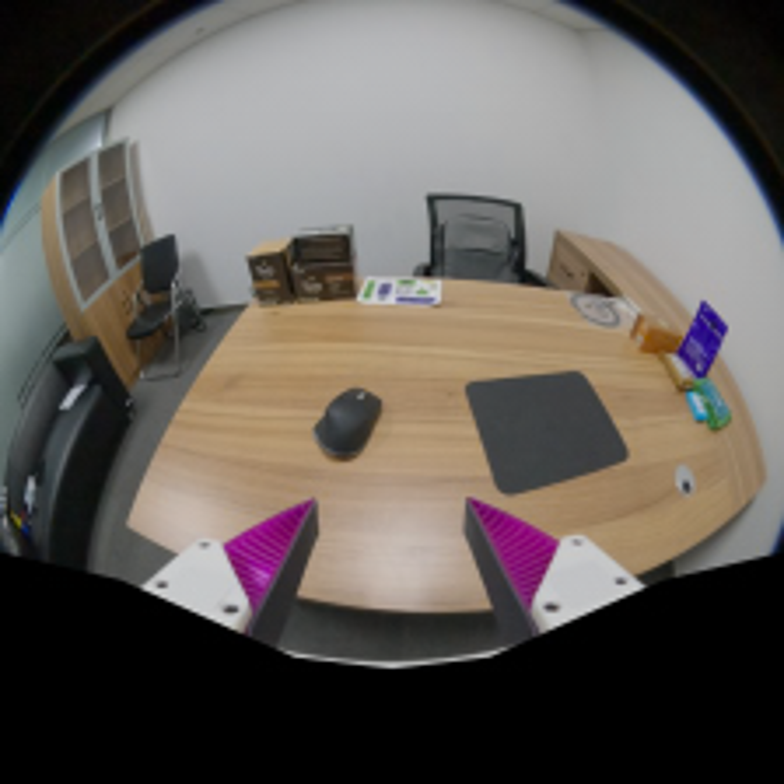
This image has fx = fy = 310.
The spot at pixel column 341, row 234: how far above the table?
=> approx. 167 mm
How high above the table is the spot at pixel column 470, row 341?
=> approx. 0 mm
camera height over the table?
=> approx. 362 mm
